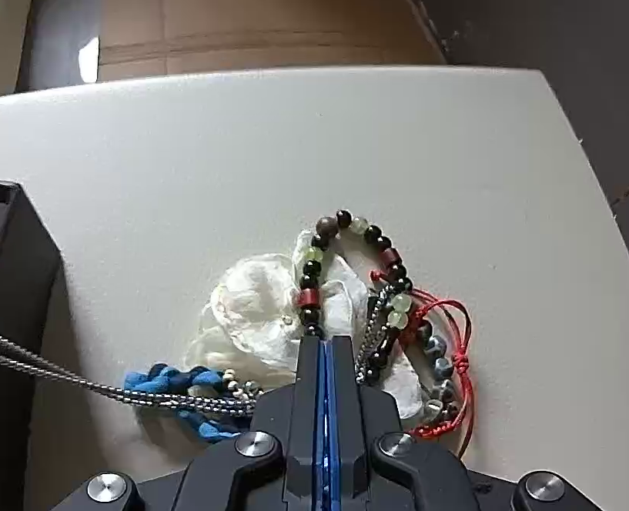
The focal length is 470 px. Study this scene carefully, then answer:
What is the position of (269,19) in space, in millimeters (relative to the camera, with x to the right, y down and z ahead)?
(-88, -454, 832)

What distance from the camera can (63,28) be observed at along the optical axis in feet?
2.386

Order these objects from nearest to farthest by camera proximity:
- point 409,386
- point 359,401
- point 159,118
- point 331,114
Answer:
point 359,401 → point 409,386 → point 159,118 → point 331,114

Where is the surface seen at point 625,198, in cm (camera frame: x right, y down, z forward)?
(43.3, -7.4, 55.4)

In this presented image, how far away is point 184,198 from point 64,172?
2.26 inches

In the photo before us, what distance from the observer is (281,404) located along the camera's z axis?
3.80 inches

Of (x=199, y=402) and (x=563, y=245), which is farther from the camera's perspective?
(x=563, y=245)

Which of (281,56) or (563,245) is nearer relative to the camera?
(563,245)

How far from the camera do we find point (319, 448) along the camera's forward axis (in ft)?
0.271

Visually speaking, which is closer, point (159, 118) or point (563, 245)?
point (159, 118)

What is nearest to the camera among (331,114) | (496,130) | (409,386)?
(409,386)

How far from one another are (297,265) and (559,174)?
6.60 inches

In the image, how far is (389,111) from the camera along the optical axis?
237 millimetres

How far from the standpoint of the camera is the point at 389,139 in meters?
0.231

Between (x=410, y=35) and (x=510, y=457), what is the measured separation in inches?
35.80

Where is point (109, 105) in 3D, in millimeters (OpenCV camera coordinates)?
(-98, -70, 203)

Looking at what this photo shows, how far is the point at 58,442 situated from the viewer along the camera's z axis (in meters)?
0.149

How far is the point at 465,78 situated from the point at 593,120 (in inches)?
18.20

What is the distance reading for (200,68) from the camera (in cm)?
75.7

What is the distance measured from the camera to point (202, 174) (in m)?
0.202

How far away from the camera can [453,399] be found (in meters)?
0.179

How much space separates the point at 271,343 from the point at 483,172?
0.478 ft

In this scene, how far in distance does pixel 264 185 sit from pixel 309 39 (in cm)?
73.1
